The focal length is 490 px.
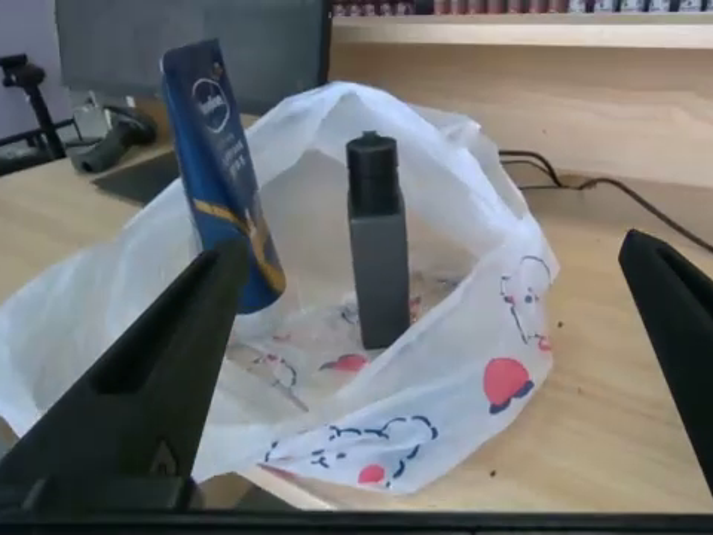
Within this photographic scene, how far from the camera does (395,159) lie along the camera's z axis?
0.925ft

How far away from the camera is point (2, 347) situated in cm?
26.1

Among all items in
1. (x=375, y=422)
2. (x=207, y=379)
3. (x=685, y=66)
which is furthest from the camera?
(x=685, y=66)

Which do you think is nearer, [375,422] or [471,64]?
[375,422]

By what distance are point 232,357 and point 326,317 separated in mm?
70

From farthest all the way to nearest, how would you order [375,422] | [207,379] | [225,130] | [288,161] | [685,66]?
[685,66] > [288,161] > [225,130] > [375,422] > [207,379]

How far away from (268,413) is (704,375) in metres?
0.240

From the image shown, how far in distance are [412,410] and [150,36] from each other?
1.698 ft

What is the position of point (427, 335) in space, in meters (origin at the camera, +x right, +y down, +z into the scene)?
(0.042, 0.040, 0.285)

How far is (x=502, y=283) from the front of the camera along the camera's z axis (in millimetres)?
289

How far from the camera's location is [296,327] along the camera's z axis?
0.356 metres

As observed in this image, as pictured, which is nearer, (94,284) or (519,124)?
(94,284)

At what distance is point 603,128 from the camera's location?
53.2 centimetres

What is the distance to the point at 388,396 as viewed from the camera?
0.262m

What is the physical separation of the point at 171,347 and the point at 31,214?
62.0 cm

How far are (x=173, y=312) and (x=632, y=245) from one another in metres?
0.106

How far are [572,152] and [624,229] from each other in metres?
0.161

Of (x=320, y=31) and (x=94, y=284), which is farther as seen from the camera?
(x=320, y=31)

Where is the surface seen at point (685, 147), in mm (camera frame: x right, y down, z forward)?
(356, -130, 496)

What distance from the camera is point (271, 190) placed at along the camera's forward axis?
15.56 inches

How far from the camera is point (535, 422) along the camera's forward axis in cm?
26.8

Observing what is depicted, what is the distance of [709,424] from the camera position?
0.082 m

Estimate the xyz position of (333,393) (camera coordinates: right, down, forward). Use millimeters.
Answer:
(-13, 76, 296)
